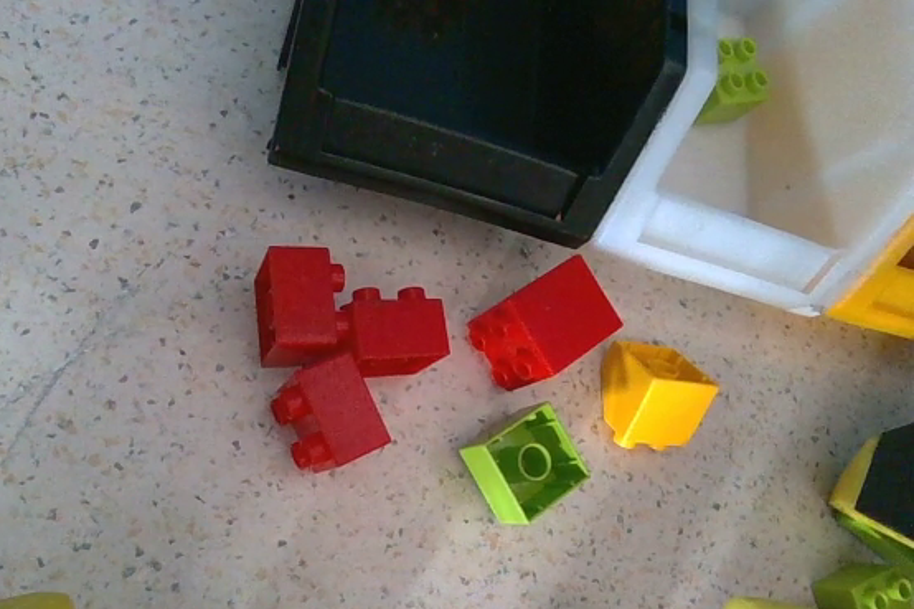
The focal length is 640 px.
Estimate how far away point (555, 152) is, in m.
0.252
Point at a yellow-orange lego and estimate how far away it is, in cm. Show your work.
Pixel: (659, 395)
Edges: (603, 393), (711, 399)
Span in pixels = sqrt((711 - 603)^2 + (399 - 393)^2) = 108 px
Actual span ≈ 4.0 cm
Depth = focal length * actual span / span in pixels = 640 * 4.0 / 108 = 23.7 cm
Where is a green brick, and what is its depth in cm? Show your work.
Pixel: (527, 467)
Edges: (482, 494), (571, 440)
Span in pixels = sqrt((571 - 482)^2 + (494 - 440)^2) = 104 px
Actual span ≈ 3.7 cm
Depth = focal length * actual span / span in pixels = 640 * 3.7 / 104 = 22.8 cm
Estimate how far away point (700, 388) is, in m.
0.243
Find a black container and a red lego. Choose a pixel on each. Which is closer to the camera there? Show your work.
Black container: at (508, 113), depth ≈ 27.0 cm
Red lego: at (560, 316), depth ≈ 22.6 cm
Depths: 22.6 < 27.0
Answer: red lego
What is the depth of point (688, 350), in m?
0.284
